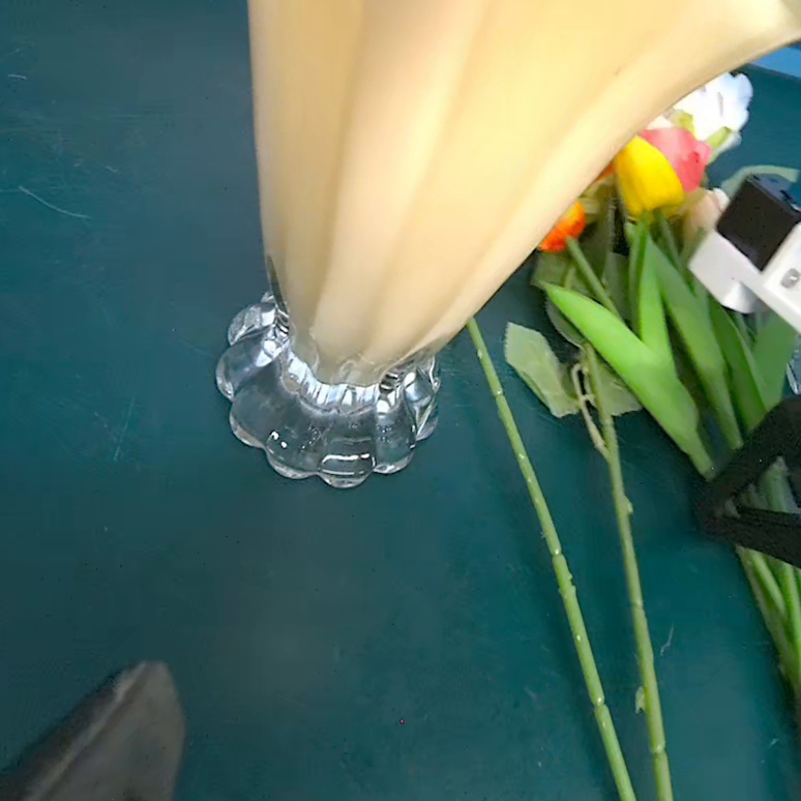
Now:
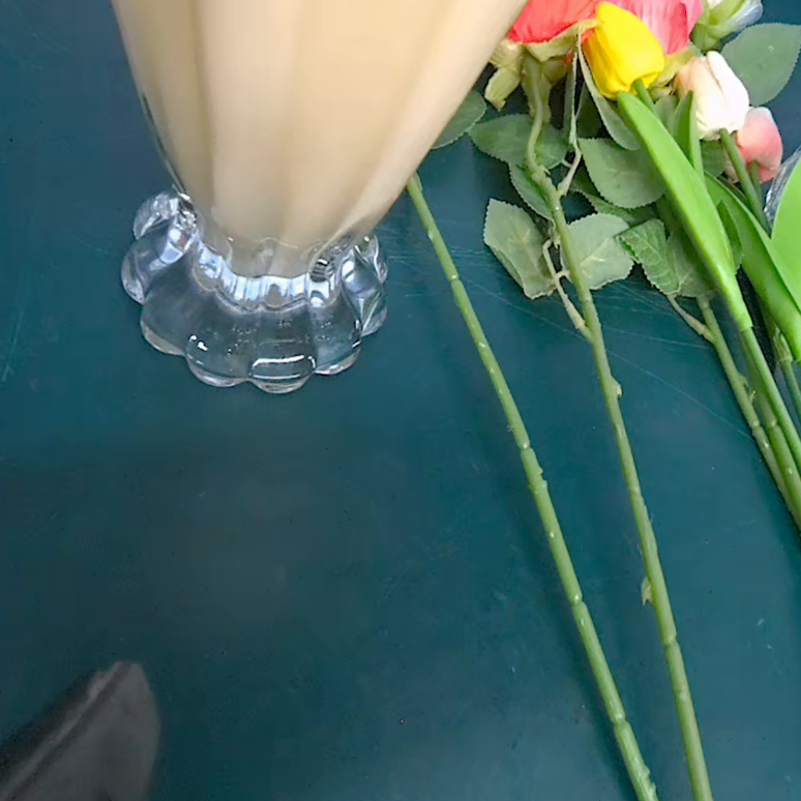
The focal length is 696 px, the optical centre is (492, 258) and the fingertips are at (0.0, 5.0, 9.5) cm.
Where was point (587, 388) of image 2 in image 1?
[605, 504]
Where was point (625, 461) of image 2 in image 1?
[631, 574]
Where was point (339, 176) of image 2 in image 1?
[418, 313]
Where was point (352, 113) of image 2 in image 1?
[436, 268]
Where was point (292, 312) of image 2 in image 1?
[360, 416]
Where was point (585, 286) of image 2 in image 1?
[606, 411]
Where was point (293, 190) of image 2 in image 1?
[379, 323]
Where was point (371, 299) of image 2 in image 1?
[425, 407]
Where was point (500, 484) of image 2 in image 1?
[533, 586]
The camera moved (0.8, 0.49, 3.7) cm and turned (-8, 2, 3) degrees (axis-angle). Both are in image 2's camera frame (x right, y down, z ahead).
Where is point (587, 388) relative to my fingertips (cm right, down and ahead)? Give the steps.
In image 1: (605, 504)
Lens distortion: small
With the camera's turn undone = (605, 504) rotated by (8, -2, -3) degrees = (586, 393)
Disparity in y = 393 - 388 = 5 px, too small to triangulate
Estimated depth ≈ 27.5 cm
Right of the camera ≈ 3.7 cm
Down from the camera ≈ 4.8 cm
From the fingertips = (right, down, depth) - fingertips = (3.7, 4.8, 27.5) - (0.0, 5.0, 9.5) = (3.7, -0.2, 18.0) cm
Would closing now pinch that exact spot? no
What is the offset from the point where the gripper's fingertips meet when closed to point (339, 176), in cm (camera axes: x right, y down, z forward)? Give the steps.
In image 1: (418, 313)
Lens distortion: small
With the camera's turn undone = (418, 313) rotated by (8, -2, -3) degrees = (394, 220)
Disparity in x = 394 - 339 = 55 px
Pixels from centre = 394 - 492 = -98 px
Depth = (focal length · move right - pixels from centre · move ahead) / disparity = (696 · 0.8 - (-98) · 3.7) / 55 = (556.8 - (-362.6)) / 55 = 919.4 / 55 = 16.7 cm
Right of the camera = (x - centre x) · depth / focal length = (339 - 492) · 16.7 / 696 = -3.7 cm
Down from the camera = (y - centre y) · depth / focal length = (176 - 258) · 16.7 / 696 = -2.0 cm
From the fingertips = (right, down, depth) - fingertips = (-3.7, -2.0, 16.7) - (0.0, 5.0, 9.5) = (-3.7, -7.0, 7.2) cm
Would closing now pinch that exact spot? no
